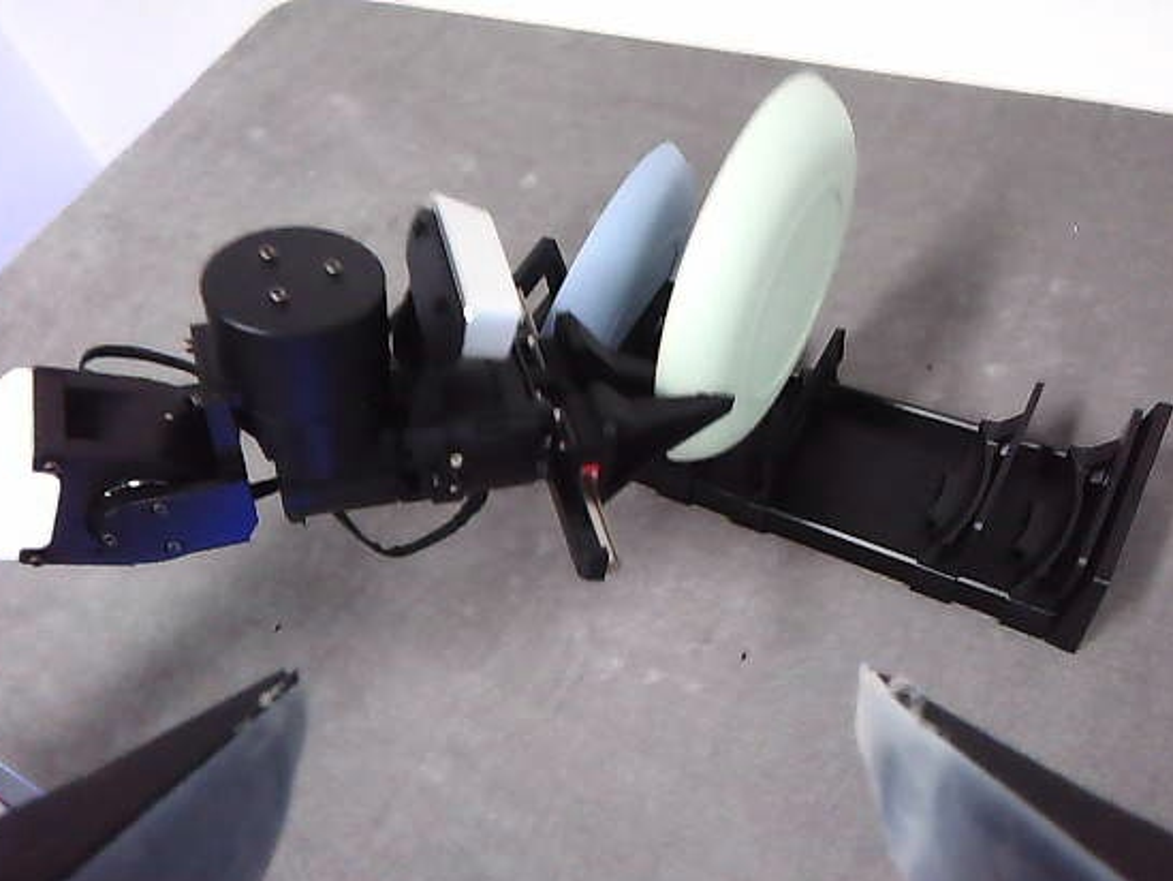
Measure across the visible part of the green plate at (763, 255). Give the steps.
Actual span ≈ 18.1 cm
Opposite edges: (684, 461), (826, 82)
Span in pixels = √((826 − 684)² + (461 − 82)²) = 405 px
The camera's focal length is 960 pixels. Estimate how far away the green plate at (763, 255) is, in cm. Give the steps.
Distance = focal length × actual span / span in pixels = 960 × 18.1 / 405 = 42.9 cm
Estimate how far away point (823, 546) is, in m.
0.581
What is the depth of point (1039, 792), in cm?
9.8
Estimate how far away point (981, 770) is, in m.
0.103
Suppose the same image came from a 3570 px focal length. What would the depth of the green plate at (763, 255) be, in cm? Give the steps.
Distance = focal length × actual span / span in pixels = 3570 × 18.1 / 405 = 159.5 cm
